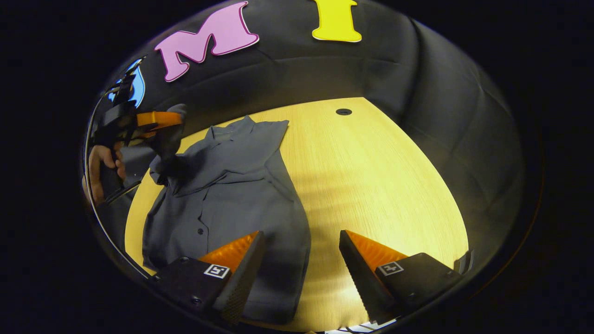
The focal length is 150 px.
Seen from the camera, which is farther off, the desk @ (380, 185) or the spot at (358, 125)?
Looks like the spot at (358, 125).

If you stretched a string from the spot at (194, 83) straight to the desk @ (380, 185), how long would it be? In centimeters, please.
The distance is about 66.8 cm.

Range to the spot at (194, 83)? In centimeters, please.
Estimated at 34.5 cm.

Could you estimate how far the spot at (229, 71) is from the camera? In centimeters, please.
It's 34.8 cm away.

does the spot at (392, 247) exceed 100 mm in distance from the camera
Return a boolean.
true

